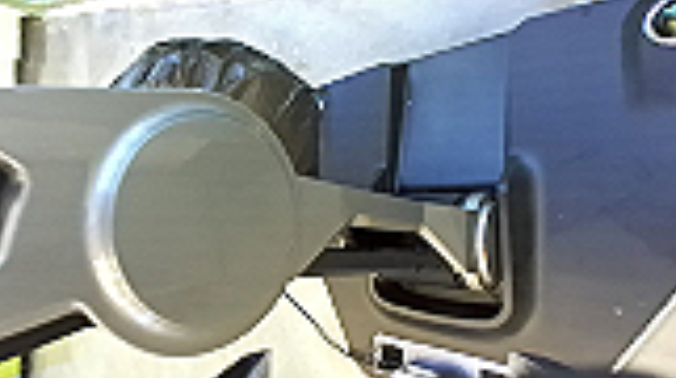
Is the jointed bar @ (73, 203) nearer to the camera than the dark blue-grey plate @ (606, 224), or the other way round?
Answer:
The jointed bar
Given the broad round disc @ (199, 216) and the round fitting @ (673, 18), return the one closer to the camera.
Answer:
The broad round disc
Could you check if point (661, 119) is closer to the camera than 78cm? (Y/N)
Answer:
Y
